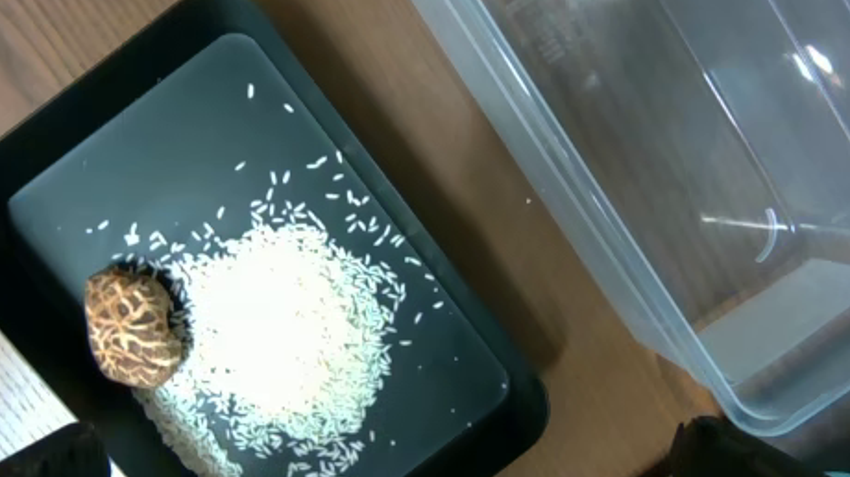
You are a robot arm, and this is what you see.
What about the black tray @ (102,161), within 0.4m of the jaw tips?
yes

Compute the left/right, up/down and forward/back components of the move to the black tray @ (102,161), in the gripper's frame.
left by 0.151m / down by 0.029m / forward by 0.227m

